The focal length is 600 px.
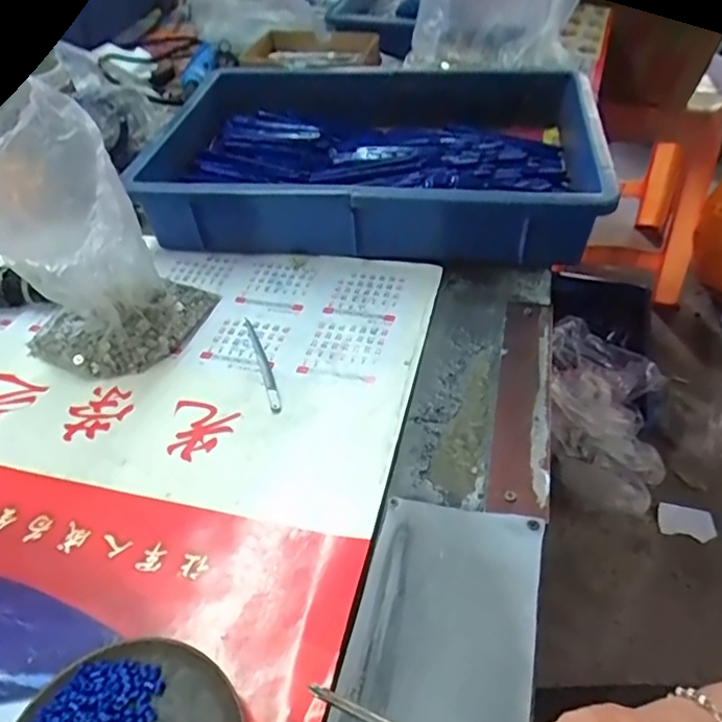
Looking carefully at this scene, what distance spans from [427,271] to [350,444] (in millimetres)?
203

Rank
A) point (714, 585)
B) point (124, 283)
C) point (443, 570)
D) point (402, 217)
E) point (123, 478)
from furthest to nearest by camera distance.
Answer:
1. point (714, 585)
2. point (402, 217)
3. point (124, 283)
4. point (123, 478)
5. point (443, 570)

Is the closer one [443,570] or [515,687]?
[515,687]

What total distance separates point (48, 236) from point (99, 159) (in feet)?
0.200

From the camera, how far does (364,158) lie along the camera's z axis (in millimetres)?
646

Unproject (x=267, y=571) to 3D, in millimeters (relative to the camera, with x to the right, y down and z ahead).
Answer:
(-55, 123, 350)

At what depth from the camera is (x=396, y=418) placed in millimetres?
418

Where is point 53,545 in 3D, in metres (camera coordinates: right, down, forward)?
(-0.191, 0.114, 0.371)

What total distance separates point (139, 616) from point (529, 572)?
0.718 feet

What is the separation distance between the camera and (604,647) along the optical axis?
95.9 centimetres

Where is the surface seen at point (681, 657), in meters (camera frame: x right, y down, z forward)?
(0.510, 0.472, 0.951)

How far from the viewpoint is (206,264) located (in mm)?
572

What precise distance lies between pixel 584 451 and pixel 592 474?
0.066 m

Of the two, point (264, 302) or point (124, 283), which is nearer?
point (124, 283)

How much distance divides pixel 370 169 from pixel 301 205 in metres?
0.142

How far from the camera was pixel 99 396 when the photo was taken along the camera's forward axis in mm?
457

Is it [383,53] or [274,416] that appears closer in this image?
[274,416]

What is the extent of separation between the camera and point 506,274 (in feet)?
1.733

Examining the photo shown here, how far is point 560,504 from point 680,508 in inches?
8.64

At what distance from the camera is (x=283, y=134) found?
0.700 meters

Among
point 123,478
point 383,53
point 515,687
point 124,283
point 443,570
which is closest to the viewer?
point 515,687

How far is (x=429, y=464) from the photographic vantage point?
395 millimetres

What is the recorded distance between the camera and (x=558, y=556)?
1049 mm
